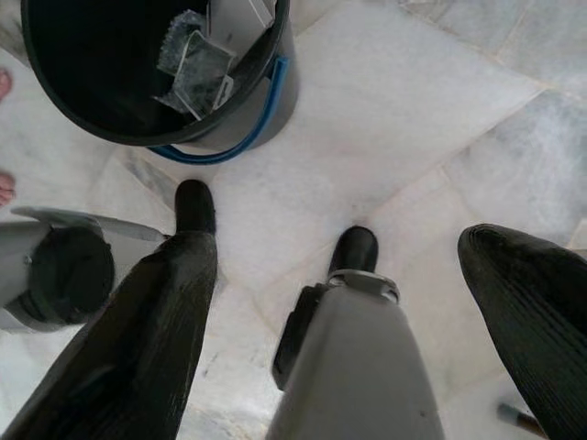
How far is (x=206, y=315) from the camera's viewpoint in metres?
0.097

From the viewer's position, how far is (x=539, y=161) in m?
0.554

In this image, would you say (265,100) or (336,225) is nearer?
(265,100)

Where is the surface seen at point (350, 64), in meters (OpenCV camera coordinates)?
(0.100, -0.238, 0.586)

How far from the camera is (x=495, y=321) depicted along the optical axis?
0.084 metres

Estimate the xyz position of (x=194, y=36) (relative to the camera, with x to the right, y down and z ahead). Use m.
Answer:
(-0.143, -0.273, 0.566)

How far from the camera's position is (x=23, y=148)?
0.712 meters

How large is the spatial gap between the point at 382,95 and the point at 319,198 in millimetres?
192

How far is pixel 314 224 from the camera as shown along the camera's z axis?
0.617 m

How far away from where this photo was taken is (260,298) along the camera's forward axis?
2.109 ft

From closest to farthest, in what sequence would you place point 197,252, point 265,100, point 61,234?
point 197,252 < point 61,234 < point 265,100

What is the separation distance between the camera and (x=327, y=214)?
2.007ft

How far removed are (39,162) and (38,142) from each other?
3.8 cm

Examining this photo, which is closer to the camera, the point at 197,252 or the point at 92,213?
the point at 197,252

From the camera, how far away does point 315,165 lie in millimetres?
607

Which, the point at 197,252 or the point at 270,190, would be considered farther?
the point at 270,190

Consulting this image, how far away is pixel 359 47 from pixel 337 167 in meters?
0.192

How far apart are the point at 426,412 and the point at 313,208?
504mm

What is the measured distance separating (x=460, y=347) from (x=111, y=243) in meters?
0.548

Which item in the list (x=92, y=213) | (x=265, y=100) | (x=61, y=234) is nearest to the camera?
(x=61, y=234)

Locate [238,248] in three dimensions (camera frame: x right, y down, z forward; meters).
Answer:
(-0.086, 0.062, 0.643)

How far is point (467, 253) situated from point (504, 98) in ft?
1.868

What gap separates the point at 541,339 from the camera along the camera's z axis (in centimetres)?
6.8
